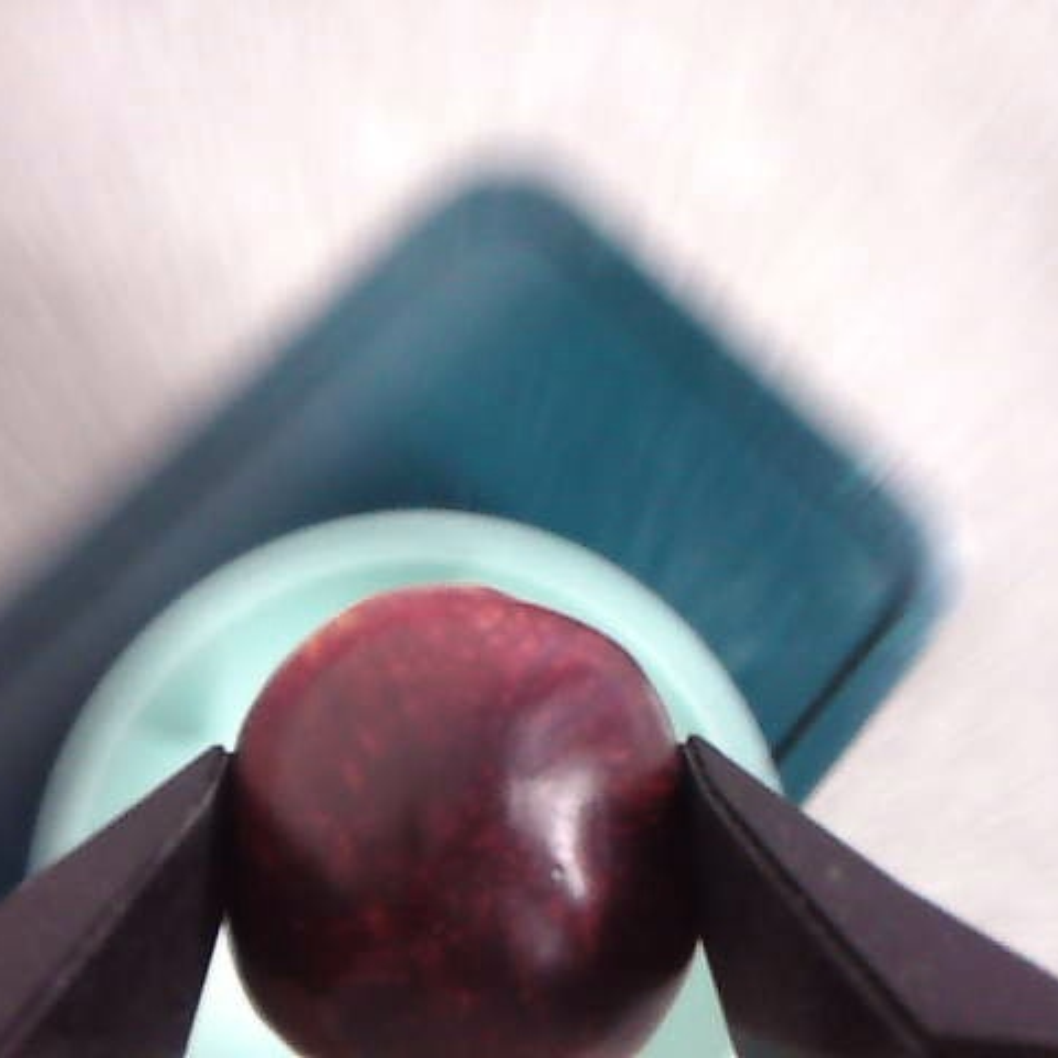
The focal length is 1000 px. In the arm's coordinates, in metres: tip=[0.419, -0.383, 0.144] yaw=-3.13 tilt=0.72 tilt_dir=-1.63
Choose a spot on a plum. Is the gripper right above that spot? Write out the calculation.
Plum: pixel (457, 882)
Where the gripper would land: (469, 771)
Error right in the picture ≈ -0.003 m
Error up in the picture ≈ -0.013 m
Picture right, in the arm's axes = (cos(yaw), sin(yaw)) = (cos(-3.13), sin(-3.13)) = (-1.000, -0.012)
Picture up, in the arm's axes = (-sin(yaw), cos(yaw)) = (0.012, -1.000)
Move = error right · picture right + error up · picture up = -0.003 · (-1.000, -0.012) + (-0.013) · (0.012, -1.000) = (0.003, 0.013) m
New position = tip + move = (0.419, -0.383) + (0.003, 0.013) = (0.422, -0.370) m
Distance to move = √(0.003² + 0.013²) = 0.013 m
Lined up (within 0.02 m)? 0.013 < 0.02, so yes
